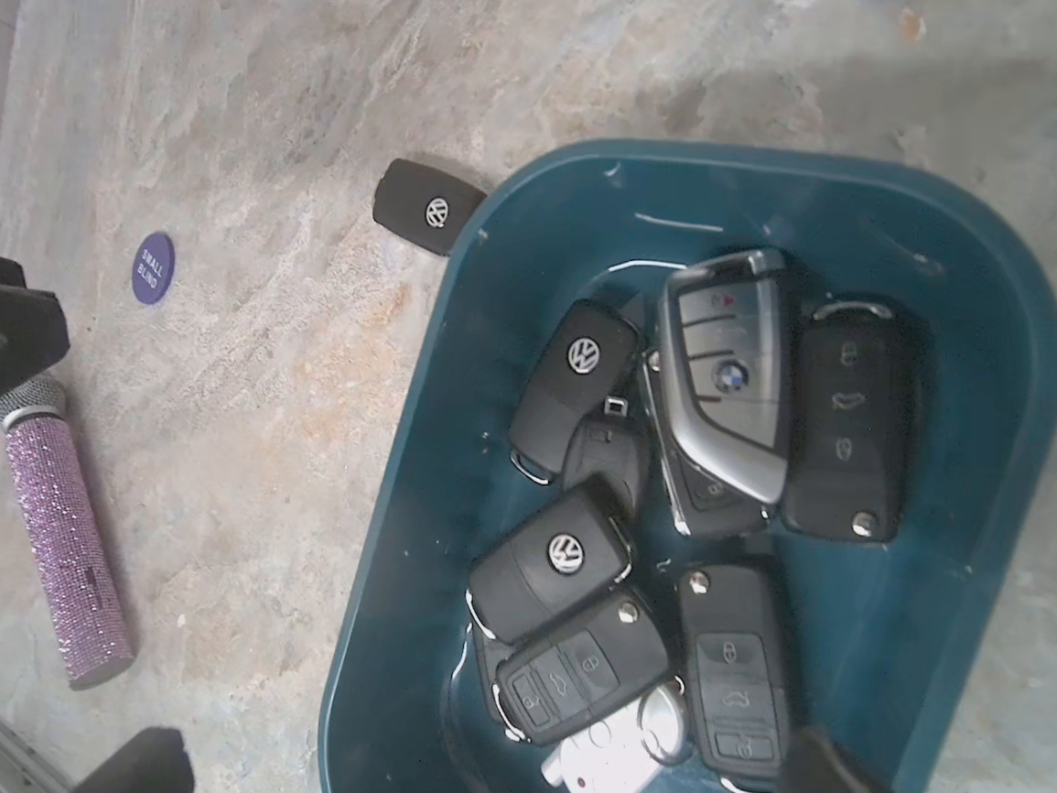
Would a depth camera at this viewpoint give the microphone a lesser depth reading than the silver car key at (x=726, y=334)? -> No
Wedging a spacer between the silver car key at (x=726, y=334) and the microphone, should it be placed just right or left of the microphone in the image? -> Right
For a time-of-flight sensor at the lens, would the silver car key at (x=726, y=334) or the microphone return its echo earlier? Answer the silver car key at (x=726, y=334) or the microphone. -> The silver car key
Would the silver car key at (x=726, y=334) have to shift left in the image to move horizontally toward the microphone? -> Yes
